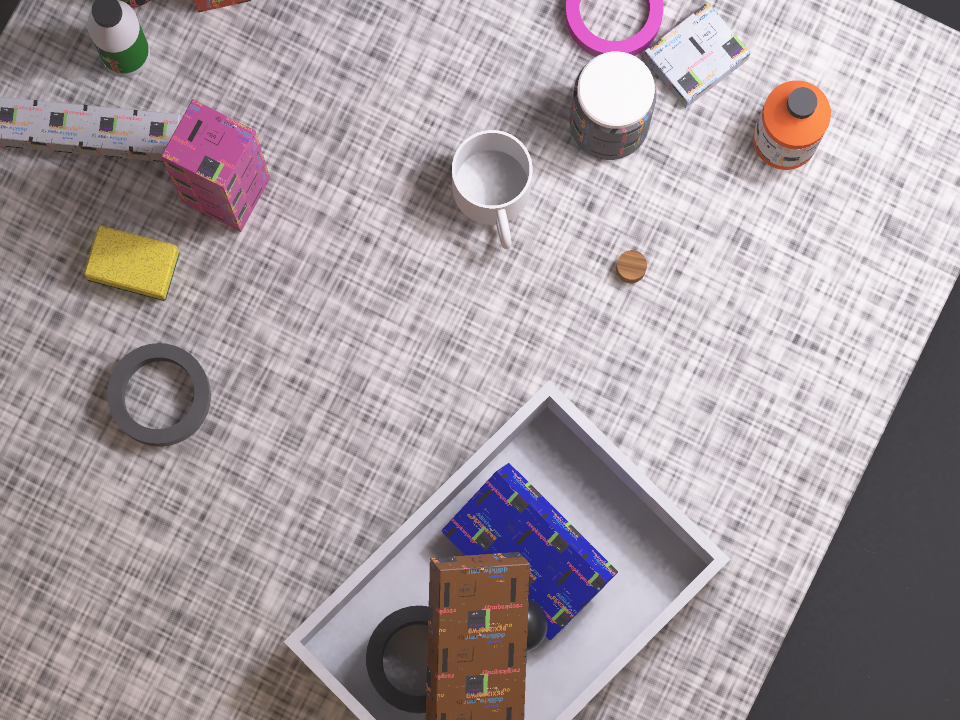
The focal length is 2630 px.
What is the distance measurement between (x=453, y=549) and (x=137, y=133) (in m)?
0.552

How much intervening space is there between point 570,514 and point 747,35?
556mm

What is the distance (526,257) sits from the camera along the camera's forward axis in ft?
9.185

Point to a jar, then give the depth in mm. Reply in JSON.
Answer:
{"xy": [612, 105], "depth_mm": 2687}

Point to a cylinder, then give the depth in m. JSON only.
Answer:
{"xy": [631, 266], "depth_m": 2.778}

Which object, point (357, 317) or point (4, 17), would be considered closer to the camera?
point (357, 317)

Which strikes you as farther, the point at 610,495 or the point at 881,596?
the point at 881,596

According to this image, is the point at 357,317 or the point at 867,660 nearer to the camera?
the point at 357,317

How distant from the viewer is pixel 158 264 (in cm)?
276.4

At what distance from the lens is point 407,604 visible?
8.968ft

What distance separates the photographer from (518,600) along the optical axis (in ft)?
8.510

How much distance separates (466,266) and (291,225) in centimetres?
19.2

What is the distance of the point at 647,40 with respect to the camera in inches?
110.85

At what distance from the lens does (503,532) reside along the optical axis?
8.819 ft

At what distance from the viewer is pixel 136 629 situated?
273.1cm

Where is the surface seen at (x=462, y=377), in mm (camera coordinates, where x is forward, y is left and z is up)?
(2777, 18, -18)

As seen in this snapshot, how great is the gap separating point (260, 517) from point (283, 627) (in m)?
0.118

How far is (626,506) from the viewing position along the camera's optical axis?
2752mm

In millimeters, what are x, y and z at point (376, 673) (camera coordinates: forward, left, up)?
(2674, 105, -319)
